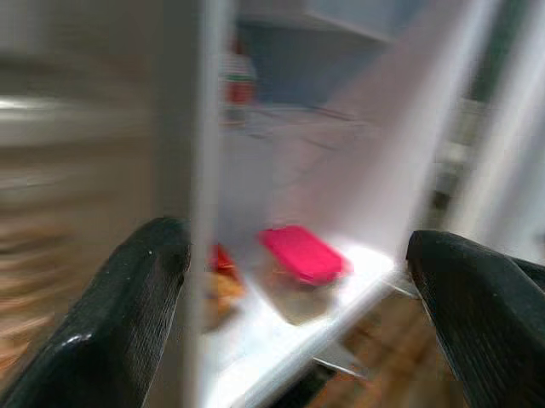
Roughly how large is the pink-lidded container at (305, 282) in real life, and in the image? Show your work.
Real size ≈ 10.7 cm
Endpoints: (300, 226), (309, 320)
Size in the image = √((309 - 300)² + (320 - 226)²) = 94 px
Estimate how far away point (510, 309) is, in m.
0.060
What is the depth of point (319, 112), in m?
0.519
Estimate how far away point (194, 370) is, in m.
0.221
